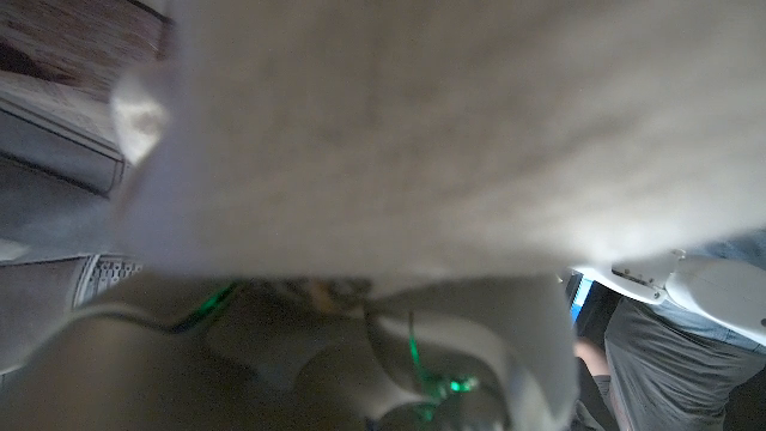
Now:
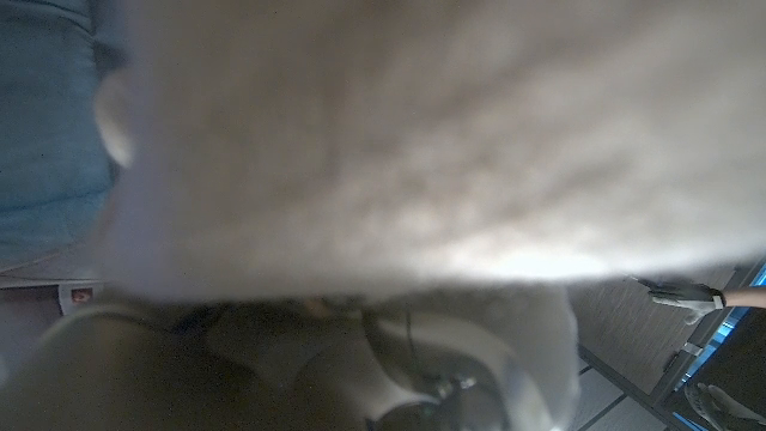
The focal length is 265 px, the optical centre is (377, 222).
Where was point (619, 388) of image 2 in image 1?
out of view
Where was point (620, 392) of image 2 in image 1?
out of view
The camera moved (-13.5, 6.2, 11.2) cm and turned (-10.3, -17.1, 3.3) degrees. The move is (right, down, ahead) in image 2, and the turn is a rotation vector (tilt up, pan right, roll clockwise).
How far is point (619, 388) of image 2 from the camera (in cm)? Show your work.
Match in image 1: out of view, so can't triangulate
Depth by eye ≈ 189.2 cm
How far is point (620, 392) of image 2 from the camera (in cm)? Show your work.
Match in image 1: out of view, so can't triangulate
Depth by eye ≈ 186.5 cm
